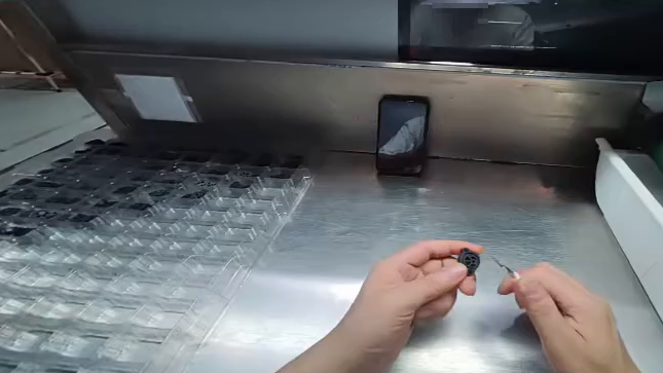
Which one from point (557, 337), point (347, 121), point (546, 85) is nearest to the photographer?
point (557, 337)

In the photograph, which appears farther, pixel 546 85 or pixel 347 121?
pixel 347 121

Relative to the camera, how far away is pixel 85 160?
0.659 m

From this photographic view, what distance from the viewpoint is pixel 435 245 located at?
28.4 cm

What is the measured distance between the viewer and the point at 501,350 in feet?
1.172

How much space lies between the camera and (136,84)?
604 mm

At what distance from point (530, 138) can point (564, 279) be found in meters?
0.332

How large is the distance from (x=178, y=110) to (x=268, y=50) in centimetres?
22.3

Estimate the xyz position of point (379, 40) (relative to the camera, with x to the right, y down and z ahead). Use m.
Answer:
(0.067, -0.278, 0.440)

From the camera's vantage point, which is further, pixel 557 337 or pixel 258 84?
pixel 258 84

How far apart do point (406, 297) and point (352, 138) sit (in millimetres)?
374

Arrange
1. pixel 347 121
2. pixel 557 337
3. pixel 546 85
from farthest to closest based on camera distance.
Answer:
pixel 347 121 → pixel 546 85 → pixel 557 337

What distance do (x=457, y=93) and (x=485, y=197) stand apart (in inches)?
8.55

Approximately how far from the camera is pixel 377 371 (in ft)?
0.888

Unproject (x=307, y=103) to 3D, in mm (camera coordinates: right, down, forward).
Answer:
(-36, -181, 544)

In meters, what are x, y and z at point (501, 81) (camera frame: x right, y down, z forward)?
(0.229, -0.190, 0.387)

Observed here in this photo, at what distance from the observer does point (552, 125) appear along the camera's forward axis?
426 mm

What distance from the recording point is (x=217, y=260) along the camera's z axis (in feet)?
1.453

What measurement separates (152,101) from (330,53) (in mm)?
329

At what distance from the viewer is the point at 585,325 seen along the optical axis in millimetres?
215

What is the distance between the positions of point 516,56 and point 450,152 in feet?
2.098

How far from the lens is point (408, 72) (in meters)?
0.443
